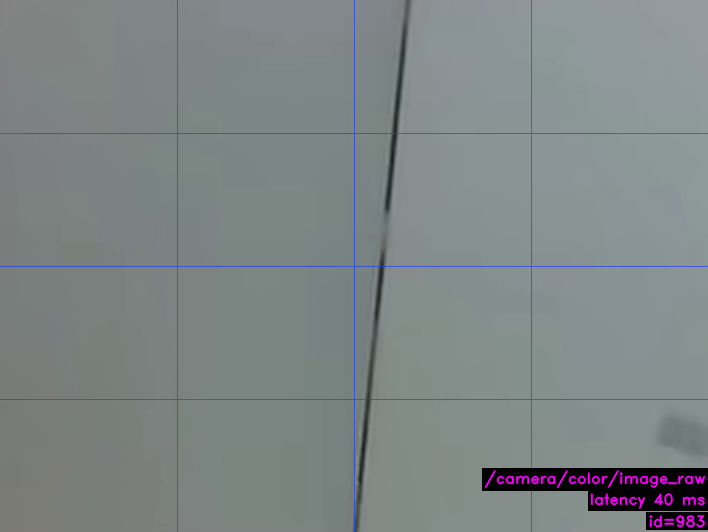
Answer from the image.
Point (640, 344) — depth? About 972 mm.
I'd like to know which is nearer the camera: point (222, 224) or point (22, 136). Point (22, 136).
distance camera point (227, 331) About 870 mm.
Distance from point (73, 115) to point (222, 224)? About 142 mm.
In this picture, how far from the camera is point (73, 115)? About 738 mm.
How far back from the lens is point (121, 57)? About 769 mm.
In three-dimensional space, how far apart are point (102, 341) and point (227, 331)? About 117 mm.
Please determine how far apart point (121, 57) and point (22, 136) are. About 84 mm.
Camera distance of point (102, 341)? About 764 mm.
